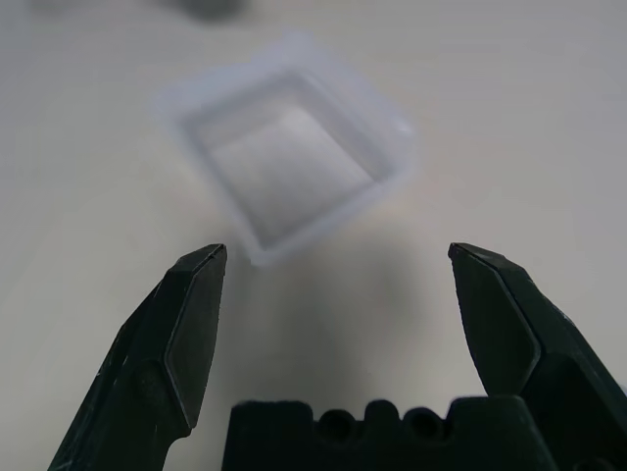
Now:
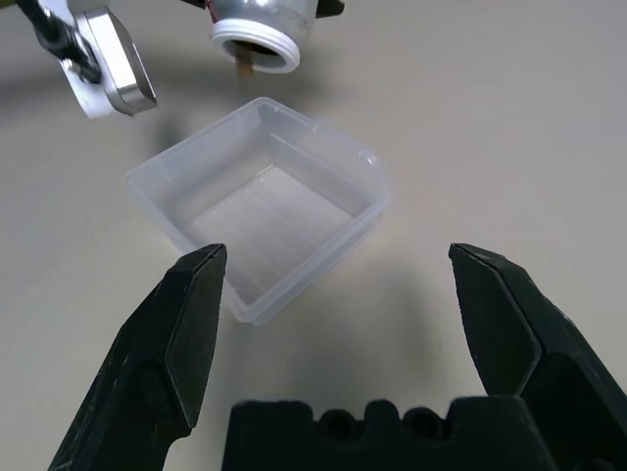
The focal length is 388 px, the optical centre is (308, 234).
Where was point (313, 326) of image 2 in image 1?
[321, 277]
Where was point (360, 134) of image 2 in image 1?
[391, 90]
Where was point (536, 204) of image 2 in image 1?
[546, 198]
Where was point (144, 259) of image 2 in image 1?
[162, 182]
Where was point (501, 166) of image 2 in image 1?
[522, 153]
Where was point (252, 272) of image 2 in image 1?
[268, 214]
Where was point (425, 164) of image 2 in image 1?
[450, 136]
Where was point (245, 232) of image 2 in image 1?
[265, 172]
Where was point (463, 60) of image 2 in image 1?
[510, 26]
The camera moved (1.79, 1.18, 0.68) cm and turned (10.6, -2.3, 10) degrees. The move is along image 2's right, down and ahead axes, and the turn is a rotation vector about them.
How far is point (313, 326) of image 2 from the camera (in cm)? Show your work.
In image 1: (321, 277)
Lens distortion: small
With the camera's turn undone = (321, 277) rotated by (-10.6, 2.3, -10) degrees = (351, 347)
Shift in x = 351 - 313 = 38 px
Pixels from centre = 351 - 308 = 43 px
Depth = (focal length * move right - pixels from centre * move ahead) / shift = (388 * 1.79 - 43 * 0.68) / 38 = (694.52 - 29.24) / 38 = 665.28 / 38 = 17.5 cm
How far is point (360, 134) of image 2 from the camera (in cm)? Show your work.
In image 1: (391, 90)
Lens distortion: small
With the camera's turn undone = (391, 90) rotated by (-10.6, 2.3, -10) degrees = (383, 153)
Shift in x = 383 - 360 = 23 px
Pixels from centre = 383 - 308 = 75 px
Depth = (focal length * move right - pixels from centre * move ahead) / shift = (388 * 1.79 - 75 * 0.68) / 23 = (694.52 - 51) / 23 = 643.52 / 23 = 28.0 cm
